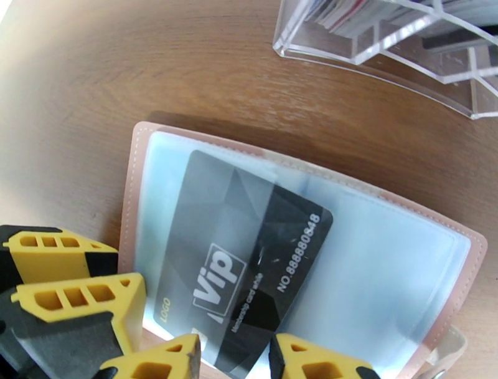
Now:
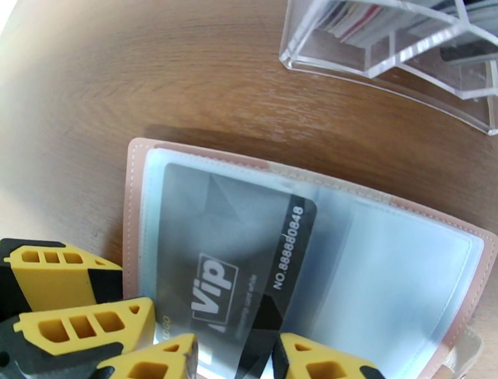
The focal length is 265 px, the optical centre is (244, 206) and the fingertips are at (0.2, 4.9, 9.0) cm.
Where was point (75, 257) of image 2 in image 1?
[71, 241]
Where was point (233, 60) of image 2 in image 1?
[230, 48]
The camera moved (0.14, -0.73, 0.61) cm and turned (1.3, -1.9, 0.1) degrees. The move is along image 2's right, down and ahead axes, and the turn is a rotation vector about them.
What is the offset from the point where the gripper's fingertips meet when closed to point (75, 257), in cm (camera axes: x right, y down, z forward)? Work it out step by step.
In image 1: (71, 241)
Lens distortion: too large to triangulate
Depth ~ 10.6 cm
Right of the camera ~ -8.3 cm
Down from the camera ~ 2.5 cm
From the fingertips = (right, down, depth) - fingertips = (-8.3, 2.5, 10.6) - (0.2, 4.9, 9.0) = (-8.5, -2.4, 1.6) cm
Between the fingers? no
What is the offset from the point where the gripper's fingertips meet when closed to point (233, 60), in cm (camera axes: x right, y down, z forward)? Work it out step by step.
In image 1: (230, 48)
Lens distortion: small
With the camera's turn undone = (230, 48) rotated by (-1.3, 1.9, -0.1) degrees = (239, 56)
Shift in x = 239 - 233 = 6 px, too small to triangulate
Depth ~ 9.4 cm
Right of the camera ~ -0.4 cm
Down from the camera ~ -5.9 cm
From the fingertips = (right, down, depth) - fingertips = (-0.4, -5.9, 9.4) - (0.2, 4.9, 9.0) = (-0.6, -10.8, 0.4) cm
Between the fingers? no
